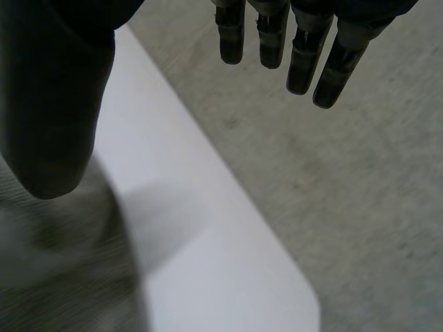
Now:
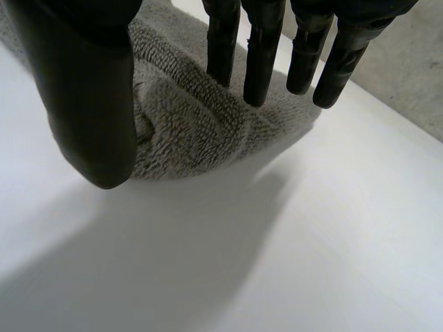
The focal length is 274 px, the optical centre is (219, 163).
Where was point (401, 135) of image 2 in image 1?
[244, 249]
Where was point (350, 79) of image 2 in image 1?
[232, 173]
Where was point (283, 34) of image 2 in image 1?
[186, 109]
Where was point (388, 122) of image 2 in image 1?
[240, 232]
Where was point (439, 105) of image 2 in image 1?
[294, 222]
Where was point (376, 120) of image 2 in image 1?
[226, 230]
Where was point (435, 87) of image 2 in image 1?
[294, 206]
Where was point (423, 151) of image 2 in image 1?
[259, 270]
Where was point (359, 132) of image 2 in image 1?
[188, 250]
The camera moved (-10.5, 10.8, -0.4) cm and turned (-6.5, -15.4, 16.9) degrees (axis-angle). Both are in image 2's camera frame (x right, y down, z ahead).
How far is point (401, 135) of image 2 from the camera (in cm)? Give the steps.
Same point in image 1: (244, 249)
Lens distortion: small
With the camera's turn undone = (244, 249) rotated by (6.5, 15.4, -16.9) degrees = (340, 199)
Shift in y = 199 - 135 = 64 px
Pixels from centre = 199 - 163 = 36 px
Depth = (focal length * move down - pixels from centre * move ahead) / shift = (274 * 10.8 - 36 * (-0.4)) / 64 = (2959.2 - (-14.4)) / 64 = 2973.6 / 64 = 46.5 cm
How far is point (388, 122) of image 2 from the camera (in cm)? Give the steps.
Same point in image 1: (240, 232)
Lens distortion: small
With the camera's turn undone = (240, 232) rotated by (6.5, 15.4, -16.9) degrees = (331, 183)
Shift in y = 183 - 122 = 61 px
Pixels from centre = 183 - 163 = 20 px
Depth = (focal length * move down - pixels from centre * move ahead) / shift = (274 * 10.8 - 20 * (-0.4)) / 61 = (2959.2 - (-8)) / 61 = 2967.2 / 61 = 48.6 cm
